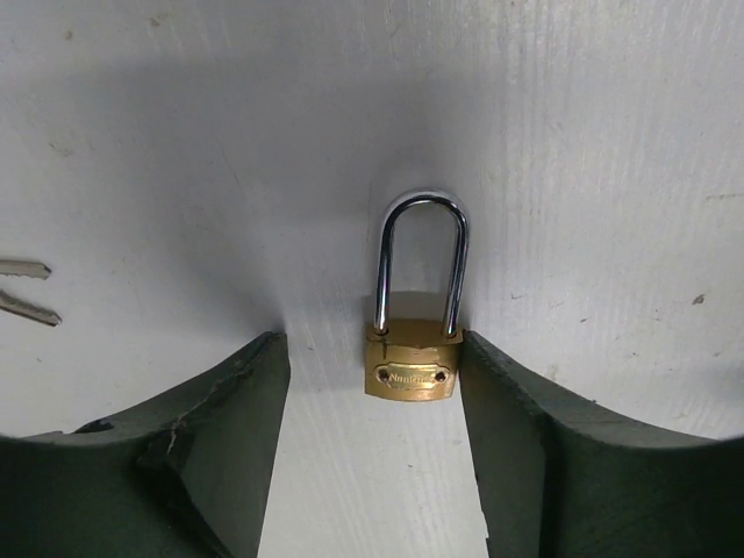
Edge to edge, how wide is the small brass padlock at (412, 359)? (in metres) Approximately 0.025 metres
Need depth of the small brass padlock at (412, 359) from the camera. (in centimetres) Approximately 13.9 centimetres
